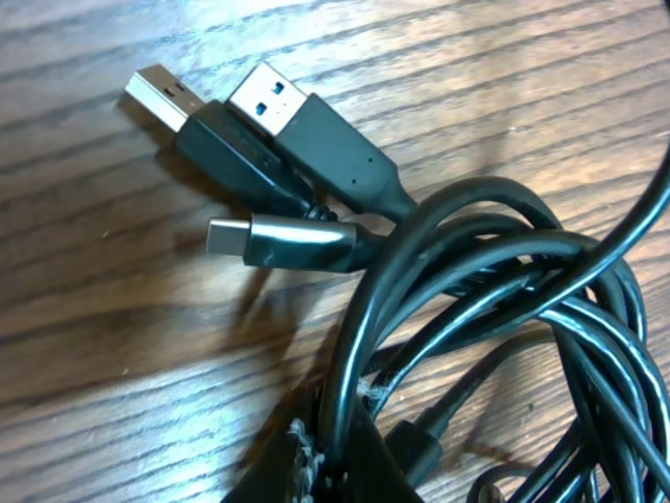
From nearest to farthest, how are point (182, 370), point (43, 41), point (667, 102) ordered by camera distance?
point (43, 41)
point (182, 370)
point (667, 102)

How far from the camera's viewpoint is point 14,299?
0.297 ft

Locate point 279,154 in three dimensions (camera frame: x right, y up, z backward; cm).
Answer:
(-1.2, 2.1, -9.9)

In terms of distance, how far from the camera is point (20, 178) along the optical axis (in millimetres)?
87

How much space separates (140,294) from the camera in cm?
9.9

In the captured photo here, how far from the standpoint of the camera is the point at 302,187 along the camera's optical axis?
0.099 metres

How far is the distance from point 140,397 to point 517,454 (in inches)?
4.89

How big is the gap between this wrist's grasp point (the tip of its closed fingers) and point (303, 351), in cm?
2.4

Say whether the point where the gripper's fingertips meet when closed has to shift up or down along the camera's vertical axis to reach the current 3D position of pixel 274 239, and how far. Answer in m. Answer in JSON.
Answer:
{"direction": "up", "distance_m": 0.036}

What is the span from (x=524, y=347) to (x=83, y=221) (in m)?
0.130

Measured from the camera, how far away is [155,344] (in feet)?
0.336

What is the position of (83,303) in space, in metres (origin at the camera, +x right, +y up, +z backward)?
(-0.053, -0.011, -0.095)

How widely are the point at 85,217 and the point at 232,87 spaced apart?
1.62 inches

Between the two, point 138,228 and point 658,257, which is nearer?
point 138,228

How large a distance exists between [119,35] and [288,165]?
42mm

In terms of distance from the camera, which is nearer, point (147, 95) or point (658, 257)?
point (147, 95)

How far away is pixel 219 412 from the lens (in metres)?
0.111

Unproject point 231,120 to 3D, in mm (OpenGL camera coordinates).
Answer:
(-21, 27, -93)

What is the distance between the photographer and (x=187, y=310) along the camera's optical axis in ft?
0.341

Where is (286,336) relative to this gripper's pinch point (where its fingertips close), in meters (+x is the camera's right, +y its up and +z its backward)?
(-0.011, 0.013, -0.019)

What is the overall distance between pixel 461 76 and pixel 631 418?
3.84 inches

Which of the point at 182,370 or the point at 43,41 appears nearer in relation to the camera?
the point at 43,41

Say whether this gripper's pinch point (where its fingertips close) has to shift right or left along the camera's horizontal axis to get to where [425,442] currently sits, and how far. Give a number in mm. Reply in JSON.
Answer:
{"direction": "right", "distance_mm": 27}

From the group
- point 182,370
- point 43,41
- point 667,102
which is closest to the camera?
point 43,41

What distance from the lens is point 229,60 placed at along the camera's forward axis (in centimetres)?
9.8

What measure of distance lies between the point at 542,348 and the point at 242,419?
99mm

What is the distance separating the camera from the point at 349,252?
0.098 meters
